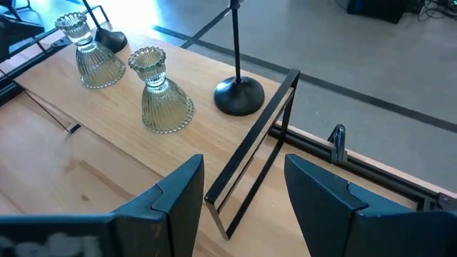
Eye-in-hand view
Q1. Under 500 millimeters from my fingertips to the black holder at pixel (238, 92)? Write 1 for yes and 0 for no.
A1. 1

